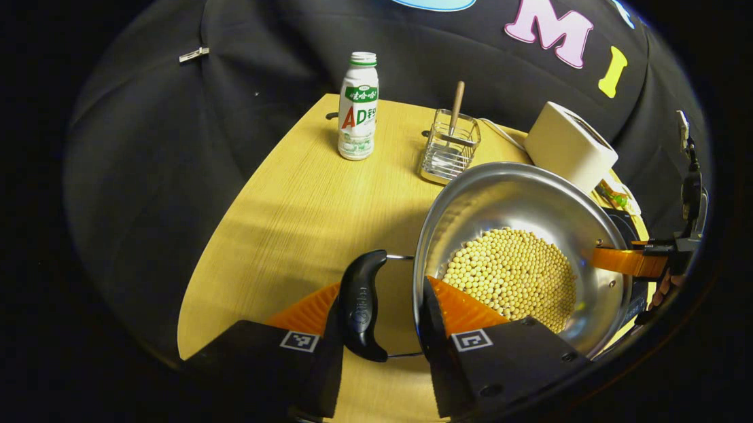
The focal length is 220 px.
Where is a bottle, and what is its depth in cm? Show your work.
Pixel: (357, 107)
Edges: (339, 104), (377, 107)
Span in pixels = sqrt((377 - 339)^2 + (107 - 104)^2) = 38 px
True span: about 5.5 cm
Distance = focal length * true span / span in pixels = 220 * 5.5 / 38 = 31.8 cm
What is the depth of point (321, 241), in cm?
24.9
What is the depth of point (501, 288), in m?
0.17
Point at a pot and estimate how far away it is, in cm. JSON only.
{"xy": [518, 205], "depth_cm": 22.2}
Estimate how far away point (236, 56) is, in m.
0.42
